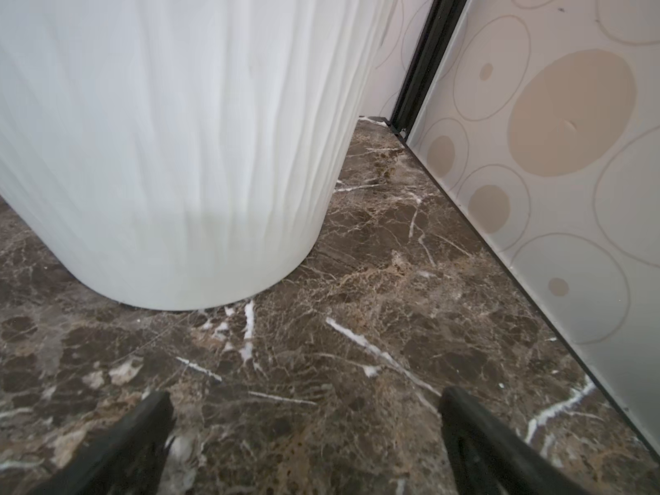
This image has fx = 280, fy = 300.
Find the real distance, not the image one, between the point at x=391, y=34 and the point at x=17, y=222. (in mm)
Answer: Approximately 465 mm.
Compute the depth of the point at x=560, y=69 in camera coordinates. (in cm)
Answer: The point at x=560, y=69 sits about 28.7 cm away.
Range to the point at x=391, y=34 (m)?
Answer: About 0.398 m from the camera.
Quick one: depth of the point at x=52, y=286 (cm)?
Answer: Depth: 16.4 cm.
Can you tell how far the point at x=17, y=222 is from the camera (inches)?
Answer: Looks like 7.3 in.
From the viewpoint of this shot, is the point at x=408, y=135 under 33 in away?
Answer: yes
